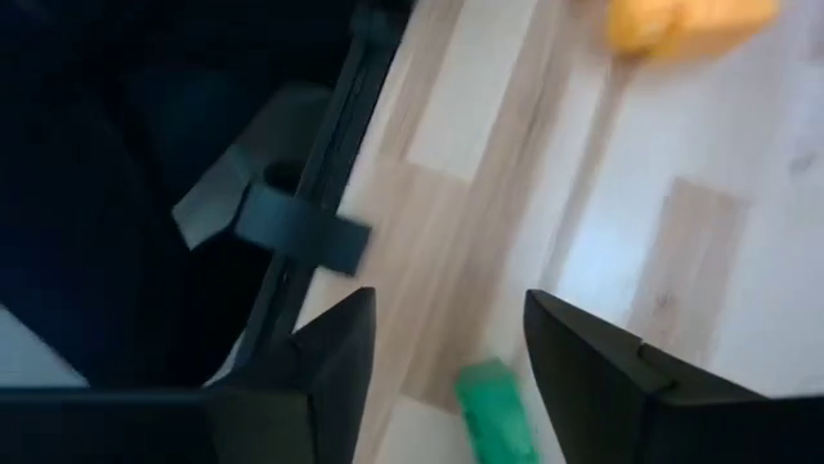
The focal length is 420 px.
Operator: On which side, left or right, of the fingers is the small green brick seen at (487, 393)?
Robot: right
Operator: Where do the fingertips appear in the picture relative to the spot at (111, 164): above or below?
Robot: below
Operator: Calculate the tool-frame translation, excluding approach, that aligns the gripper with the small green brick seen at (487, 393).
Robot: 1.8 cm to the right; 5.7 cm down
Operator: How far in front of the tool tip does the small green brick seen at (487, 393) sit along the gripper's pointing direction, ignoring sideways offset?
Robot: about 3.2 cm
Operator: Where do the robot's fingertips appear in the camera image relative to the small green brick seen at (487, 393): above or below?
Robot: above
